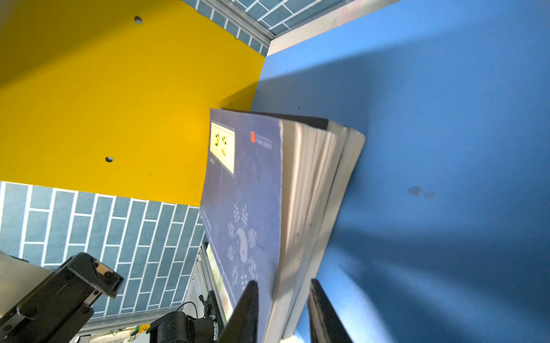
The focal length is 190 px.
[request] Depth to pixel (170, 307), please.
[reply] 78.0 centimeters
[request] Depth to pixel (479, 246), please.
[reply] 6.7 centimeters
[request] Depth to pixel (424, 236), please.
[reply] 8.0 centimeters
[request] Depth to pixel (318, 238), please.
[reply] 10.8 centimeters
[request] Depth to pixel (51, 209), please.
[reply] 50.6 centimeters
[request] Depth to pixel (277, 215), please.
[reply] 9.0 centimeters
